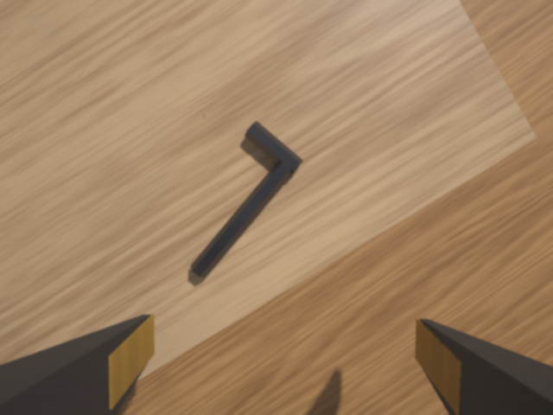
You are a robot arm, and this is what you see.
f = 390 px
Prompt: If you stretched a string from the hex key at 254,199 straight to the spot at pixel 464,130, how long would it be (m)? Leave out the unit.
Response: 0.098

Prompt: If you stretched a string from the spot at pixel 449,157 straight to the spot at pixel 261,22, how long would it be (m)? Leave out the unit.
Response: 0.102

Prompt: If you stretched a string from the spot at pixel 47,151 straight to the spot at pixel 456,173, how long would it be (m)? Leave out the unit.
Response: 0.182

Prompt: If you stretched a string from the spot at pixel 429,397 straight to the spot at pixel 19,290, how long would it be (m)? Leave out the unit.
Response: 0.194

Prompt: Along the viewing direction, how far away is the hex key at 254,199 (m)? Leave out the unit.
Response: 0.169

